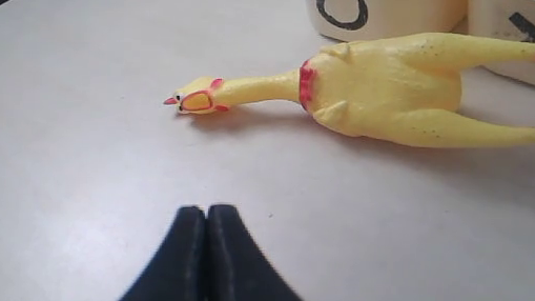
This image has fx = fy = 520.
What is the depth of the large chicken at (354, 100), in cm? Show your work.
Actual size ≈ 8.2 cm
Edge pixels: (354, 42), (354, 136)
Apparent size = 136 - 42 = 94 px
Depth = focal length · actual size / apparent size = 520 · 8.2 / 94 = 45.4 cm
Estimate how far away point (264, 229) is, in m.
0.418
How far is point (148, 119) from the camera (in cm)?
57.2
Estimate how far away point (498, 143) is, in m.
0.375
